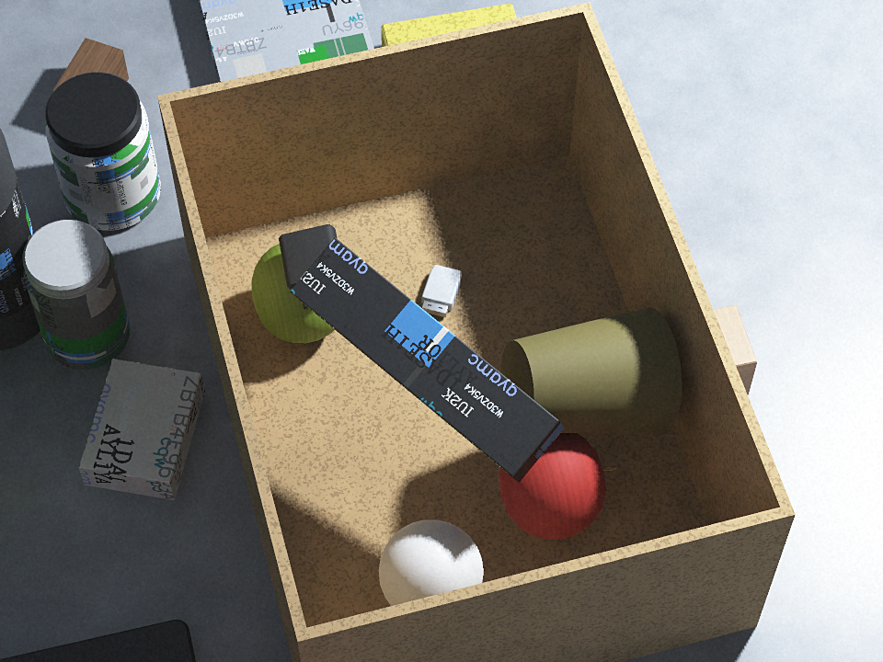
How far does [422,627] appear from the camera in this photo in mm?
1202

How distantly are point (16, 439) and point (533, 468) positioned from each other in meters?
0.366

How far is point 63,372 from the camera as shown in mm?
1454

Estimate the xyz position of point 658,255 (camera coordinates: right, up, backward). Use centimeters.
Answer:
(14.2, 5.0, -135.7)

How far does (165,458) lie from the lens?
4.556 feet

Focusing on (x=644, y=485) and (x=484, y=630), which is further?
(x=644, y=485)

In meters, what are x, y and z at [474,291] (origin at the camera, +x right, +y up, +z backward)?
(0.023, 0.028, -1.485)

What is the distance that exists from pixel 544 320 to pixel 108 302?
308mm

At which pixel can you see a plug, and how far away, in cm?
[441, 291], 147.3 cm

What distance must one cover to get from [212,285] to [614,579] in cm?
31.0

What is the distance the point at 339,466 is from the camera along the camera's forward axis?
4.637 feet

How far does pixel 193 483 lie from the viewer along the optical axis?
4.626ft

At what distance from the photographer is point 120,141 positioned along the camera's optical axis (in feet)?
4.693

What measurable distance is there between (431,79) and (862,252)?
34.5 centimetres

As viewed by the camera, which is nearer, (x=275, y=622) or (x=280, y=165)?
(x=275, y=622)

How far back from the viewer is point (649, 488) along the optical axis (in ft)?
4.610

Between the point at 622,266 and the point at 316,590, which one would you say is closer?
the point at 316,590

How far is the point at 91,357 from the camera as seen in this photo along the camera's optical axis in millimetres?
1436

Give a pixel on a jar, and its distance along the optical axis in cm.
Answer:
(75, 294), 136.9 cm
